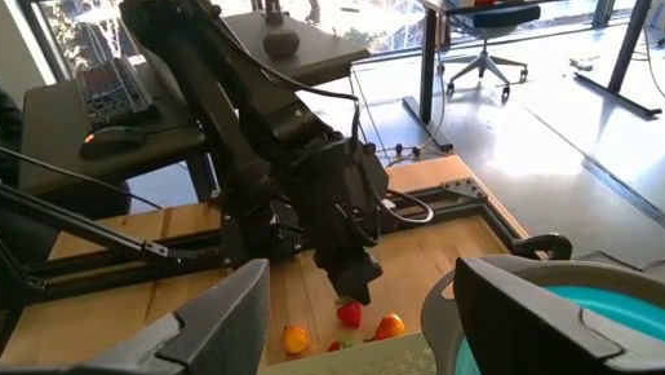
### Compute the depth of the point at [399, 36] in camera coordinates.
about 354.6cm

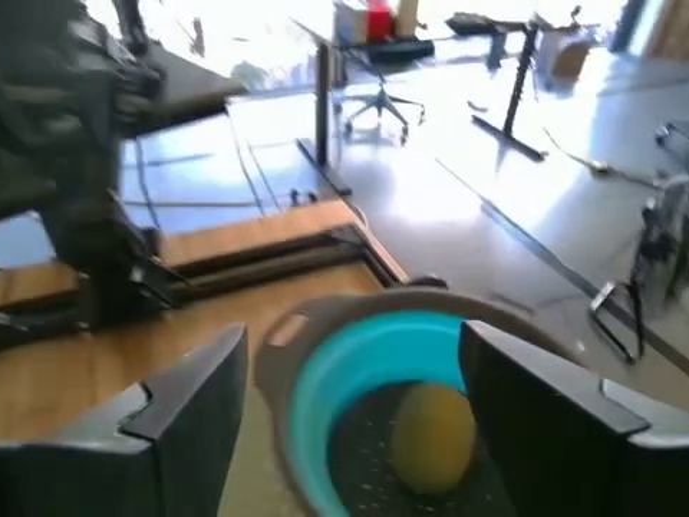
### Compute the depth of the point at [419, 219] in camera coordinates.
about 241.6cm

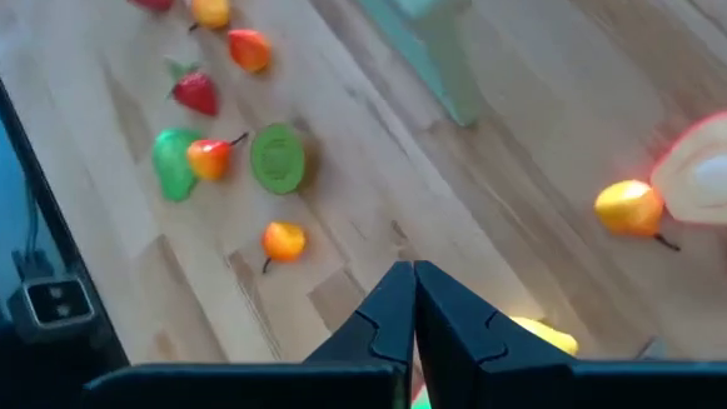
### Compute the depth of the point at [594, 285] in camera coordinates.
about 23.5cm

